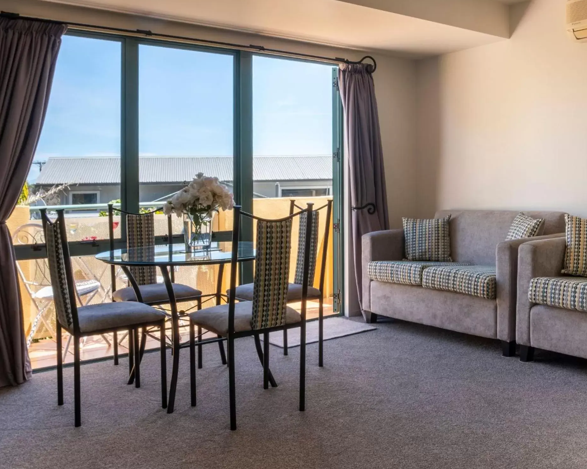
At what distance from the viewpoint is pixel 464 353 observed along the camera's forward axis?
3.91m

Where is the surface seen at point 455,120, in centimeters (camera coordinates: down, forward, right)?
(-100, 519, 142)

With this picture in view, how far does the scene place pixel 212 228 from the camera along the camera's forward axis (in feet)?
14.9

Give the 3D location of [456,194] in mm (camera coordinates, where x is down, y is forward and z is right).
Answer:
(-352, 5217, 1438)

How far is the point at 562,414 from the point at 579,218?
1446 millimetres

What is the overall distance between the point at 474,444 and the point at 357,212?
2.77 meters

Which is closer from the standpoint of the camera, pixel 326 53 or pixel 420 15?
pixel 420 15

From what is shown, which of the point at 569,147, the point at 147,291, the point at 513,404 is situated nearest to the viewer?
the point at 513,404

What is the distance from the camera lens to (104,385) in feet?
11.0

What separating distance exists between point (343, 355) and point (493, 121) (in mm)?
2379

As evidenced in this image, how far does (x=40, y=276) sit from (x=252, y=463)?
7.20 feet

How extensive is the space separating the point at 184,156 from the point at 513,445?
292 cm

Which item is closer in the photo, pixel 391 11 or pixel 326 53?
pixel 391 11

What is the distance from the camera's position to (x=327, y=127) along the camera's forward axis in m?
5.17

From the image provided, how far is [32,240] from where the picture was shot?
3760 mm

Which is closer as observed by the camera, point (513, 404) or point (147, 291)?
point (513, 404)

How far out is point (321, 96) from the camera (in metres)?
5.13

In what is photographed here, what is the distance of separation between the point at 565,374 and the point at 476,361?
1.71ft

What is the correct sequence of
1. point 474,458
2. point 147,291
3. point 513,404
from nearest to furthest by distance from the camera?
1. point 474,458
2. point 513,404
3. point 147,291

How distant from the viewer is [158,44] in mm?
4165

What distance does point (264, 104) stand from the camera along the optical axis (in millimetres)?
4749

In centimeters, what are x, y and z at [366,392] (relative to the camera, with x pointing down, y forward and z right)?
(84, 316, 39)

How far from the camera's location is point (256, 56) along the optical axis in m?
4.67
